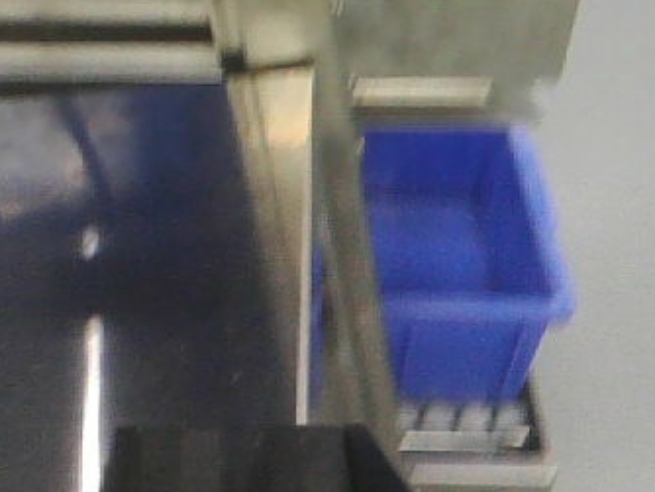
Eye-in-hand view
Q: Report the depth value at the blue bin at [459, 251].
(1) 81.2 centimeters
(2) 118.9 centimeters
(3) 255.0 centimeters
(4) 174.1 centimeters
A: (2)
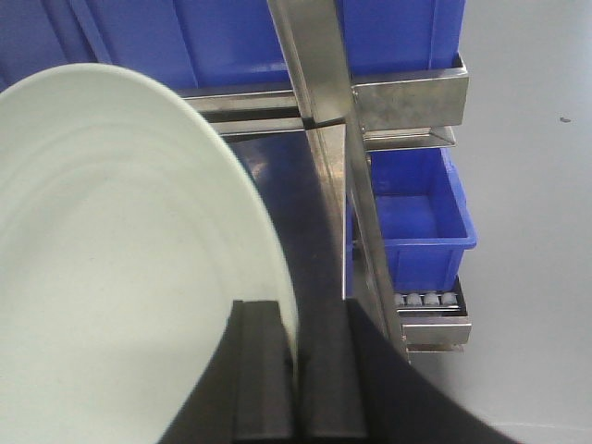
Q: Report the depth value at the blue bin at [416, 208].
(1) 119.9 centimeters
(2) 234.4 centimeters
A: (1)
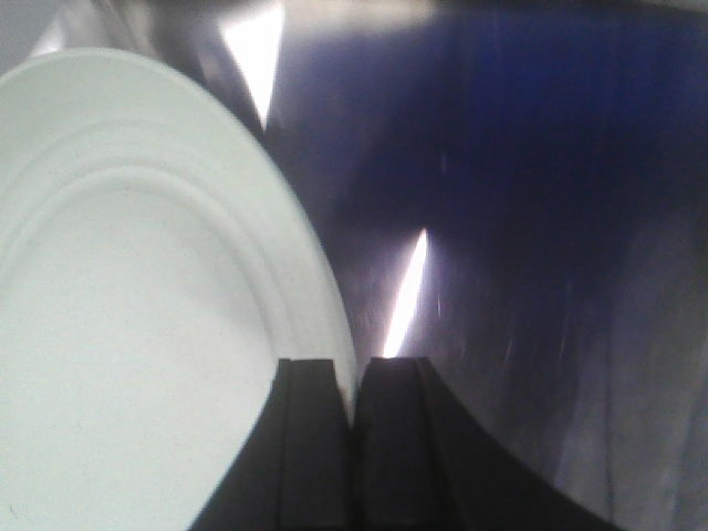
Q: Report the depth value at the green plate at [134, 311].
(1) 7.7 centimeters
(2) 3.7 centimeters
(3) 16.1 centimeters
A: (3)
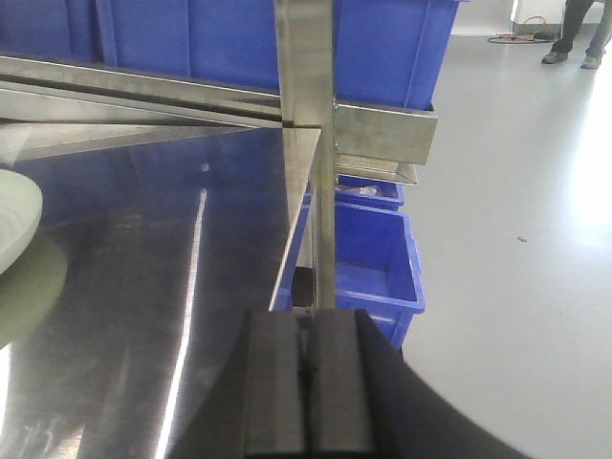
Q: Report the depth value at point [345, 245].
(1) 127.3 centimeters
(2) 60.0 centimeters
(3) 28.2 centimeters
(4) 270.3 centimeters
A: (1)
